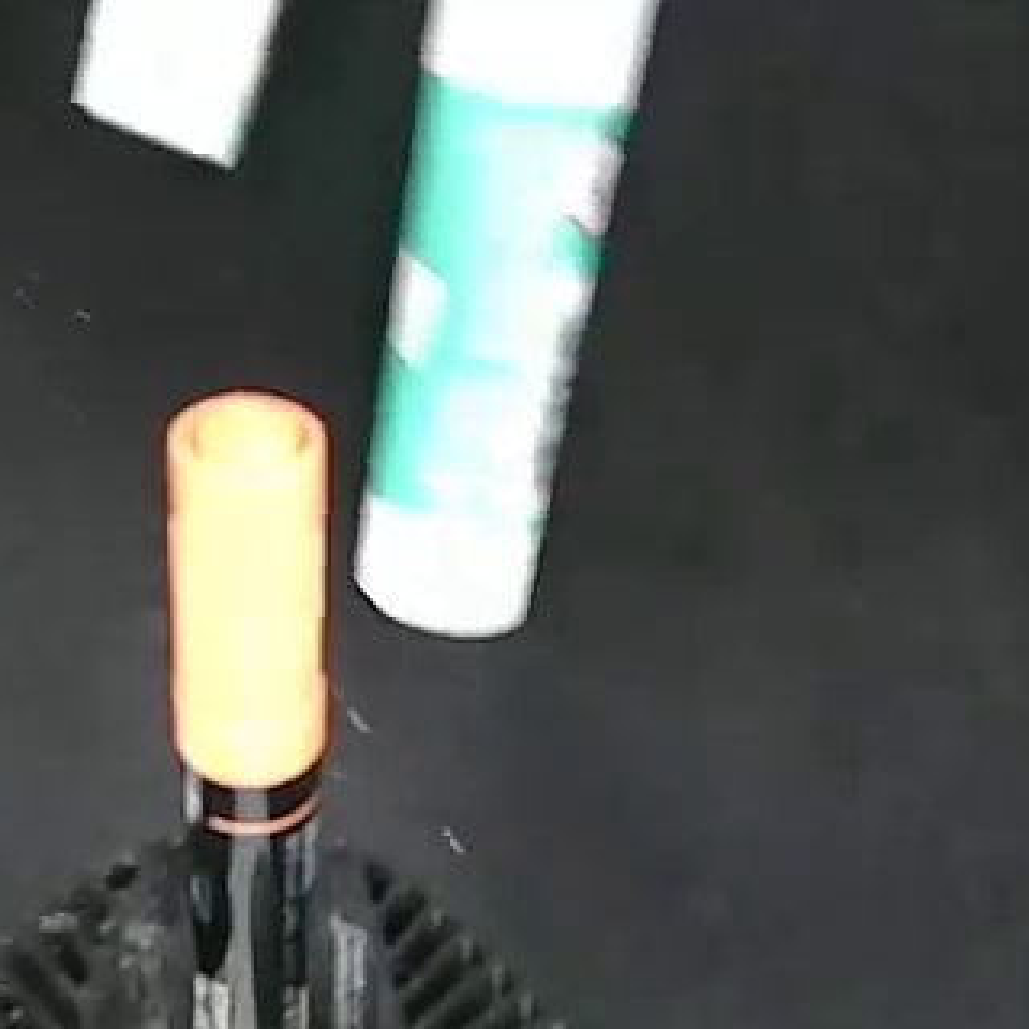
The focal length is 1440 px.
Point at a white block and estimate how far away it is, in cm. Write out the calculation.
Location: (181, 27)
Endpoints: (87, 14), (264, 61)
Apparent span = √((264 - 87)² + (61 - 14)²) = 183 px
Physical span ≈ 1.8 cm
Depth = focal length × physical span / apparent span = 1440 × 1.8 / 183 = 14.2 cm
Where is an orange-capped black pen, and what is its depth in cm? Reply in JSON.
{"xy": [245, 593], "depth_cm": 11.3}
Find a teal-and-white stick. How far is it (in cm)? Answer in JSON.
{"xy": [493, 307], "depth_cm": 16.2}
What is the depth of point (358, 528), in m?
0.186
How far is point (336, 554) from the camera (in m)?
0.188
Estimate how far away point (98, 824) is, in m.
0.211
